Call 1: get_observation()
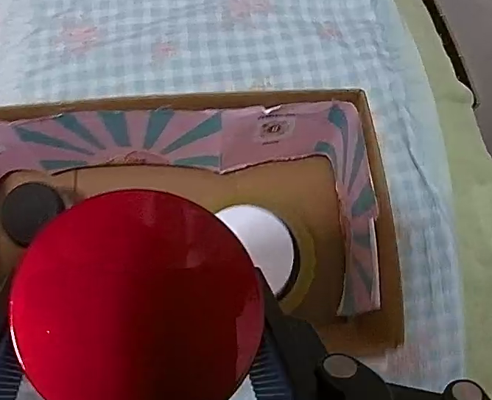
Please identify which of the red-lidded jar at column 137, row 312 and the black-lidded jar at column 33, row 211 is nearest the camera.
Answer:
red-lidded jar
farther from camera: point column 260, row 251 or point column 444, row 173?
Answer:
point column 444, row 173
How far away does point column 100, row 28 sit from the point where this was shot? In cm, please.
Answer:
40.5
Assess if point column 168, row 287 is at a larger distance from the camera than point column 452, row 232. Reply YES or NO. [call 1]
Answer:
NO
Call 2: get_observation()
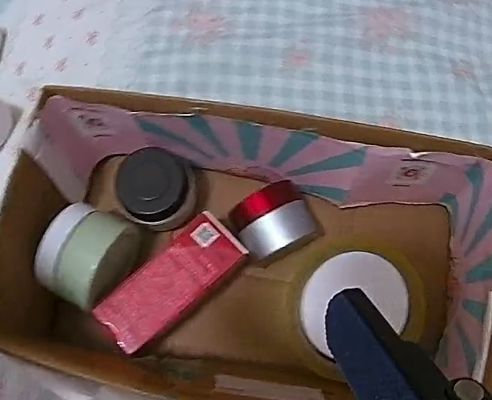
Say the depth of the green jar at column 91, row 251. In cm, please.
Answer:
26.5
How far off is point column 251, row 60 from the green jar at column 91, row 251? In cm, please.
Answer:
21.3
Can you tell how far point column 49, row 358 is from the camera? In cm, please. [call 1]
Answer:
7.9
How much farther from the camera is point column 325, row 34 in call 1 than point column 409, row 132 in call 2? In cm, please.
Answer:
15.6
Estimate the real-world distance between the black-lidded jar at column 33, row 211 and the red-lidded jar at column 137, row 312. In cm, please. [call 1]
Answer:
25.5
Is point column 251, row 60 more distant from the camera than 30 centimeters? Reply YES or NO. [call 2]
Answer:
YES
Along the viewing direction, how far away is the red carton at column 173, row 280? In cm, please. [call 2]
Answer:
28.3
